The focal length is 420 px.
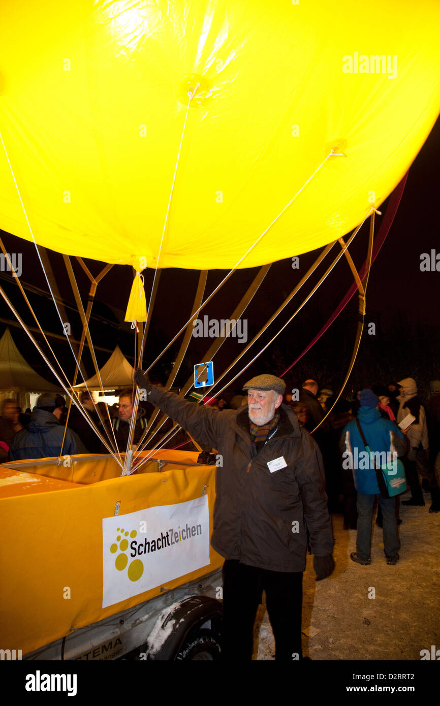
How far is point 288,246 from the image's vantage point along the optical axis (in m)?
3.91

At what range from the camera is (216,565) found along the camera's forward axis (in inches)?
113

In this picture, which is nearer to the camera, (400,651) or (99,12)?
(99,12)

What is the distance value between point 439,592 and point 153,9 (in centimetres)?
514

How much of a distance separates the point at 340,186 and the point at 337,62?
999 millimetres

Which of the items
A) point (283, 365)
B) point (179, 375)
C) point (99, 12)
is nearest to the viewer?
point (99, 12)

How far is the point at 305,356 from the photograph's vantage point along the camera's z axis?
90.2 feet

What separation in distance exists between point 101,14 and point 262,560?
2921 millimetres

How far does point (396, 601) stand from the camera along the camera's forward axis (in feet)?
13.1

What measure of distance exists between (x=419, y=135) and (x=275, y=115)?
1270 mm

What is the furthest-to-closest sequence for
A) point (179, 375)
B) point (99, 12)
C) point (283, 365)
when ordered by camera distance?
point (283, 365) > point (179, 375) > point (99, 12)

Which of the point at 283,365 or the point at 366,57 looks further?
the point at 283,365

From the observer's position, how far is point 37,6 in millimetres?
2002

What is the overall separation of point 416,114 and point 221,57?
4.94 ft

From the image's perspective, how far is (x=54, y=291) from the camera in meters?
3.95

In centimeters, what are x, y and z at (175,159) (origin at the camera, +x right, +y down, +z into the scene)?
(-27, -120, 261)

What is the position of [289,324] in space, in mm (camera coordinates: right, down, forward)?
(4549, -1836, 27484)

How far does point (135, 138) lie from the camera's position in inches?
97.3

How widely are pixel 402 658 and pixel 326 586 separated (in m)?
1.19

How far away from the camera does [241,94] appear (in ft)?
7.70

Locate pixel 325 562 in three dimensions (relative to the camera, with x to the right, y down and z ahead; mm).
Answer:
(629, 1251, 2520)

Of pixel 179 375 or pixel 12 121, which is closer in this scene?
pixel 12 121

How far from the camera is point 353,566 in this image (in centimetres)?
475
